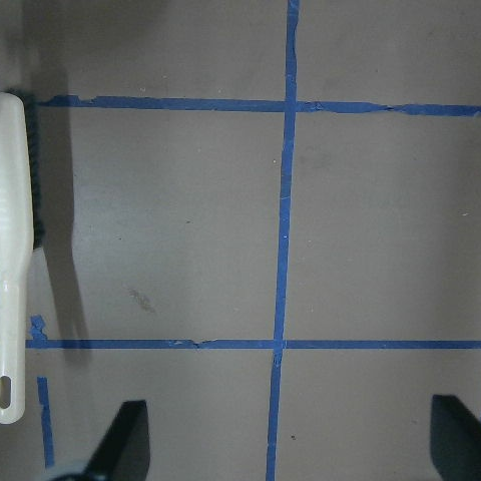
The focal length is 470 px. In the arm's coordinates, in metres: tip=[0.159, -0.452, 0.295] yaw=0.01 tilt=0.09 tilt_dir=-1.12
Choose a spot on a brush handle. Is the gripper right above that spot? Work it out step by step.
Brush handle: at (1, 130)
Going straight down, the gripper lands at: (251, 239)
Offset right in the image ≈ -0.198 m
Offset up in the image ≈ 0.107 m
Image right, in the arm's axes = (cos(yaw), sin(yaw)) = (cos(0.01), sin(0.01)) = (1.000, 0.010)
Image up, in the arm's axes = (-sin(yaw), cos(yaw)) = (-0.010, 1.000)
Move = offset right × image right + offset up × image up = -0.198 × (1.000, 0.010) + 0.107 × (-0.010, 1.000) = (-0.199, 0.105) m
Goal = tip + move = (0.159, -0.452) + (-0.199, 0.105) = (-0.040, -0.347) m
Length of the move = √((-0.199)² + 0.105²) = 0.225 m
Lined up (within 0.02 m)? 0.225 ≥ 0.02, so no
